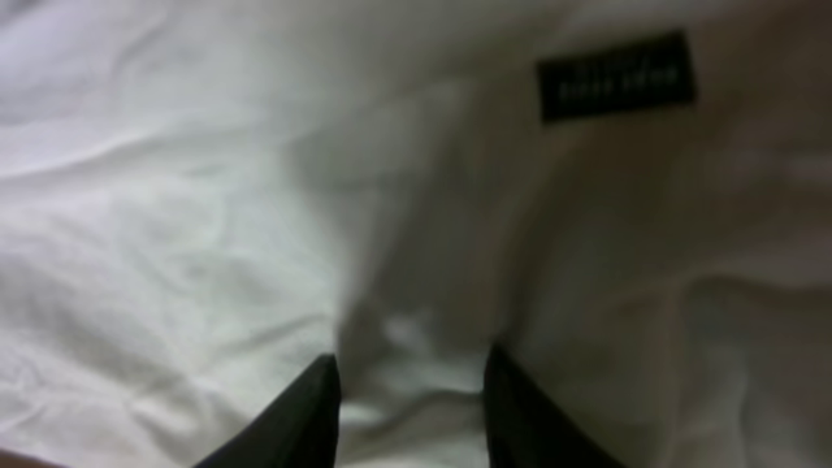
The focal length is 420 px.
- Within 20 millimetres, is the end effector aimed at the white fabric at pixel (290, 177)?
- No.
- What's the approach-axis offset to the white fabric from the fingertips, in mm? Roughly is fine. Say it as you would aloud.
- Twenty-one millimetres.
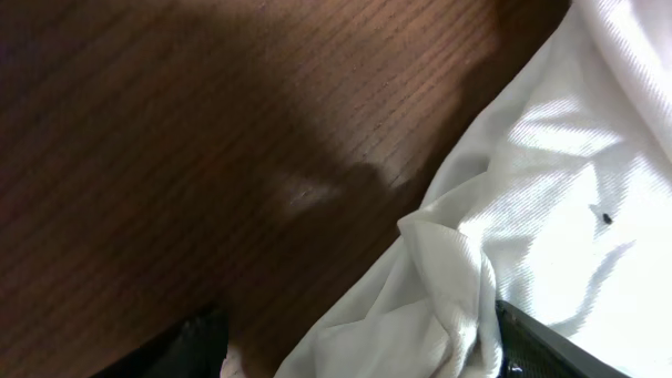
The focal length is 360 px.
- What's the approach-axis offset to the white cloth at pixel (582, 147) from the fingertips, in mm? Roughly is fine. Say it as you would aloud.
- Thirty-three millimetres.
